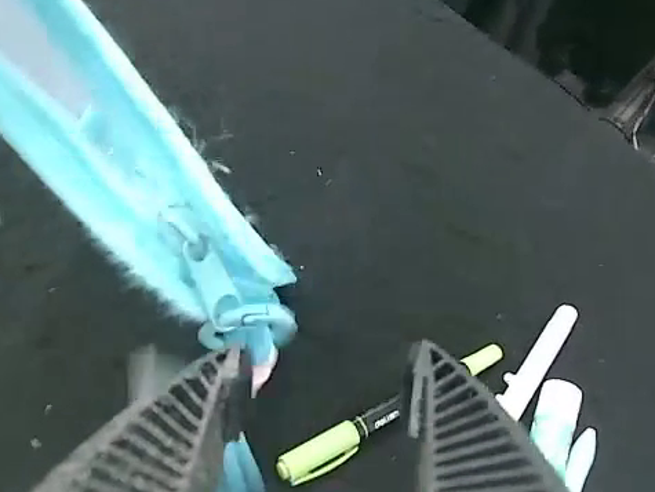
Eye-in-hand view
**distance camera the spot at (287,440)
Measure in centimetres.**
Estimated at 28.2 centimetres.

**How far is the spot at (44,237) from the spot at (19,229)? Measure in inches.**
Best guess: 0.5 inches.

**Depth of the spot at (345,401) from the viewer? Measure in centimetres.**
29.6 centimetres.

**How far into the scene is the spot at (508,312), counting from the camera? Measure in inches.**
13.5 inches or so.

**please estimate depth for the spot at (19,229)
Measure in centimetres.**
About 29.7 centimetres from the camera.

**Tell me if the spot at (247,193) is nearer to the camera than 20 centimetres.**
no

